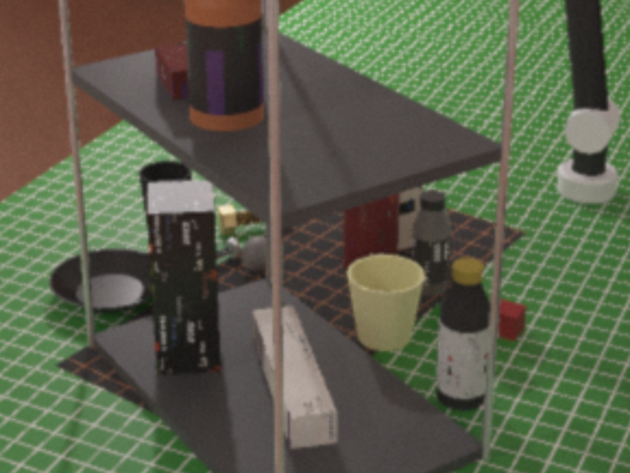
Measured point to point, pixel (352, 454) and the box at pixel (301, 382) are 9 cm apart.
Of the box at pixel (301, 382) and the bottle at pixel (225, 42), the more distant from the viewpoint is the box.
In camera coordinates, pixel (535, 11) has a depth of 248 cm.
